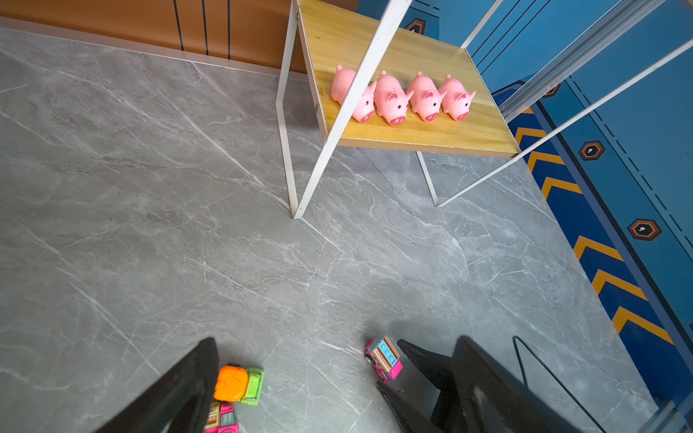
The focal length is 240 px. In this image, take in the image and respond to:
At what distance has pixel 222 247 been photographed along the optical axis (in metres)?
0.300

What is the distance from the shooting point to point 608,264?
585 millimetres

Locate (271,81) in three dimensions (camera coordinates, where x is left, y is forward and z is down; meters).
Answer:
(0.120, 0.438, -0.220)

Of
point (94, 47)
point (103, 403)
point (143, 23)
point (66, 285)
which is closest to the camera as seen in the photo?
point (103, 403)

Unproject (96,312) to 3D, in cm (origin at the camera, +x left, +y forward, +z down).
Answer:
(23.4, 23.6, 9.2)

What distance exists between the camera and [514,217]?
1.815 feet

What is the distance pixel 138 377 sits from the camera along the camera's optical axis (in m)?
0.229

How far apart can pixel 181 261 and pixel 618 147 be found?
35.41 inches

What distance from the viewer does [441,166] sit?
0.526 metres

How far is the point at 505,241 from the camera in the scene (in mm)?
507

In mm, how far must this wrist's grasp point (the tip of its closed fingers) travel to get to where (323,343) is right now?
230

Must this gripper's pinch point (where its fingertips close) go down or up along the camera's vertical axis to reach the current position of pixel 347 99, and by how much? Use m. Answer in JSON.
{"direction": "up", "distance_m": 0.129}

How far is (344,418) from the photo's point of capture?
0.278 meters

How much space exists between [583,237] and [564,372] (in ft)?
1.203

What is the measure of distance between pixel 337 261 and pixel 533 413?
0.963ft

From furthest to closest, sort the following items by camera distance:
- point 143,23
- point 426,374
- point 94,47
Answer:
point 143,23
point 94,47
point 426,374

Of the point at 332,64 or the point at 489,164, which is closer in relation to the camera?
the point at 332,64

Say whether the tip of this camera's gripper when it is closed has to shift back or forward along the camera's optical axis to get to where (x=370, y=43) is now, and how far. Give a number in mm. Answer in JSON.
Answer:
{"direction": "forward", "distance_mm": 51}

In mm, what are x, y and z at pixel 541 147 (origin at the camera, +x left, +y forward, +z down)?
(-587, 698, -173)

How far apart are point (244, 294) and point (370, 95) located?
0.247 m

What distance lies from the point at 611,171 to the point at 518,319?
444 millimetres

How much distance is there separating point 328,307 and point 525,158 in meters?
0.764

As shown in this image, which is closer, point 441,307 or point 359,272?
point 359,272

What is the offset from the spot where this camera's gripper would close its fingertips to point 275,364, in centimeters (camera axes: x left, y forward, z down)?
(6.9, 18.0, 11.0)

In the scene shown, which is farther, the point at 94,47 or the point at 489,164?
the point at 489,164

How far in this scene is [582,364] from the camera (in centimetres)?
45.1

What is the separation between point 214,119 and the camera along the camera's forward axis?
14.35 inches
